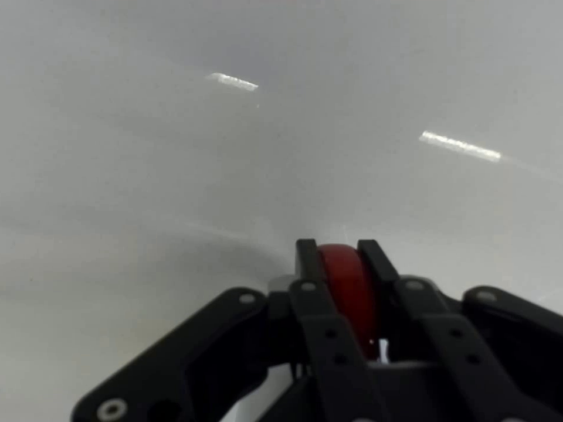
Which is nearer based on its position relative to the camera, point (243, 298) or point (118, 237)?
point (243, 298)

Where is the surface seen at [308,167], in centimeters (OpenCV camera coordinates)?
(1.3, -2.1, 20.6)

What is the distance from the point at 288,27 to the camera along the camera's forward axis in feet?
0.600

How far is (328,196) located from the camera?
0.212 meters

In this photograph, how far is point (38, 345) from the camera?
0.238 m

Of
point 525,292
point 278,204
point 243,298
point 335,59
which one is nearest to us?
point 243,298

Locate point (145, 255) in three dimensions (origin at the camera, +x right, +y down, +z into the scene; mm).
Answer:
(-70, 23, 220)

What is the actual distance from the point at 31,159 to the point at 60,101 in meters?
0.032

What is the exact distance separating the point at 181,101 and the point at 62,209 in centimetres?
8.2

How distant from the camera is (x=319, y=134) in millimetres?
200

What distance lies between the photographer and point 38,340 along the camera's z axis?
0.237 metres

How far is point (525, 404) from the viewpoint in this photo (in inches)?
2.98

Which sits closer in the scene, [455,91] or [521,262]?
[455,91]

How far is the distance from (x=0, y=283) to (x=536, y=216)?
0.279 m

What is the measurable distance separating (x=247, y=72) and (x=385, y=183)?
3.29 inches

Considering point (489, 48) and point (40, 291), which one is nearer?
point (489, 48)

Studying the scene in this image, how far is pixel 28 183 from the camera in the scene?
0.203 meters

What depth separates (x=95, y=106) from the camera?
0.626ft

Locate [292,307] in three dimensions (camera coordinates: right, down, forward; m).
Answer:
(0.003, 0.027, 0.118)

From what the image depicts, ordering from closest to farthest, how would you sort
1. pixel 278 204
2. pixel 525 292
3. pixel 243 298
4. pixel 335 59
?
pixel 243 298
pixel 335 59
pixel 278 204
pixel 525 292

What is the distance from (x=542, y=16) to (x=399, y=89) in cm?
6.4

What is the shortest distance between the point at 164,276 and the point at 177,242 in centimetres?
2.2

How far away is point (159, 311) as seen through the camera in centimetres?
23.3
